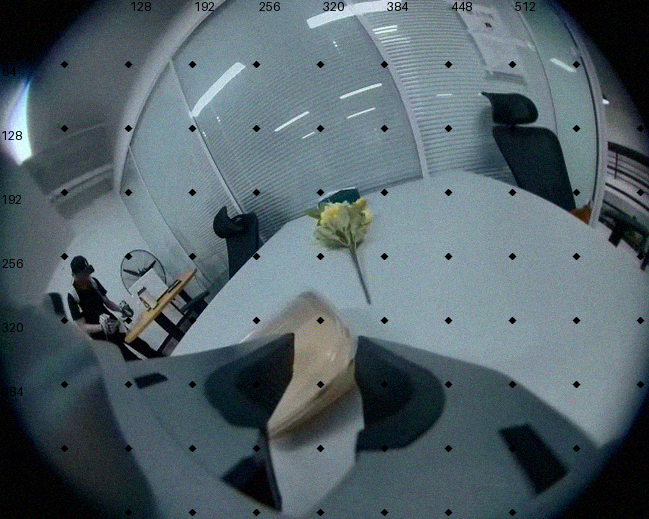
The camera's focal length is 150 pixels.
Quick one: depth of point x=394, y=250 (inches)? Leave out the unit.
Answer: 10.9
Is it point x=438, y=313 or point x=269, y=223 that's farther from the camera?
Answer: point x=269, y=223
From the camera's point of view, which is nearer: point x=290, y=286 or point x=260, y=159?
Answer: point x=290, y=286
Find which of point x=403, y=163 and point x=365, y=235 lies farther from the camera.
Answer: point x=403, y=163
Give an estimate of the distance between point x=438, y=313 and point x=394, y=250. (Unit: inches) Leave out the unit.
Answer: 5.9
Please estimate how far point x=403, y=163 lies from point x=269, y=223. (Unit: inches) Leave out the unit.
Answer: 33.4
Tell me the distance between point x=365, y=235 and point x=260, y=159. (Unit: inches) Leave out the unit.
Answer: 30.3
